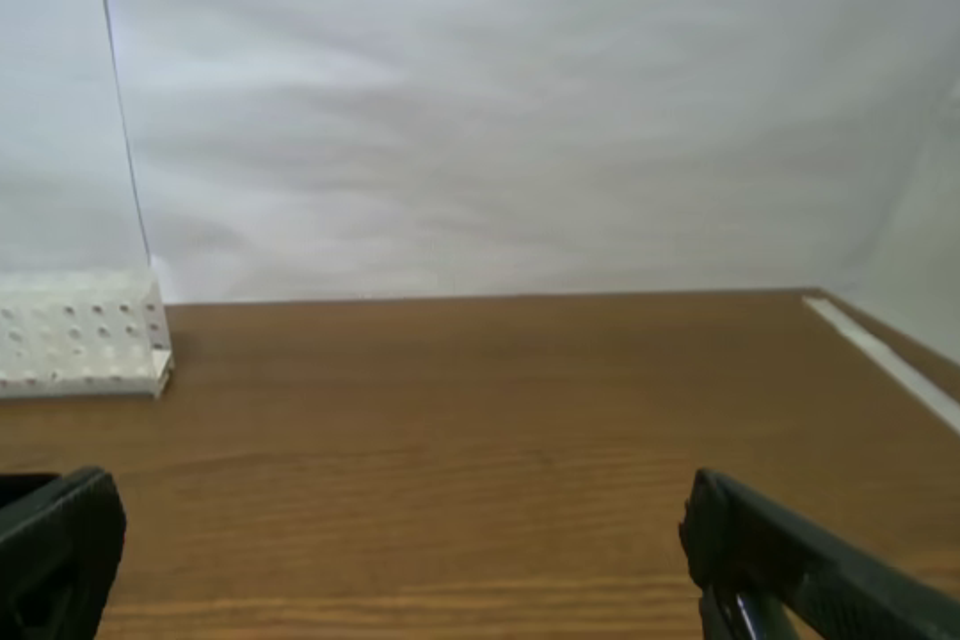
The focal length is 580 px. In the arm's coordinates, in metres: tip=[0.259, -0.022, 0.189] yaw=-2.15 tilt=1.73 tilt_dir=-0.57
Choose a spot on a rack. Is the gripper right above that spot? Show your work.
Rack: pixel (36, 335)
Going straight down, the gripper lands: below the picture
Error right in the picture ≈ -0.304 m
Error up in the picture ≈ 0.298 m
Picture right, in the arm's axes = (cos(yaw), sin(yaw)) = (cos(-2.15), sin(-2.15)) = (-0.547, -0.837)
Picture up, in the arm's axes = (-sin(yaw), cos(yaw)) = (0.837, -0.547)
Move = error right × picture right + error up × picture up = -0.304 × (-0.547, -0.837) + 0.298 × (0.837, -0.547) = (0.416, 0.091) m
Goal = tip + move = (0.259, -0.022) + (0.416, 0.091) = (0.675, 0.069) m
Distance to move = √(0.416² + 0.091²) = 0.426 m
Lined up (within 0.02 m)? 0.426 ≥ 0.02, so no
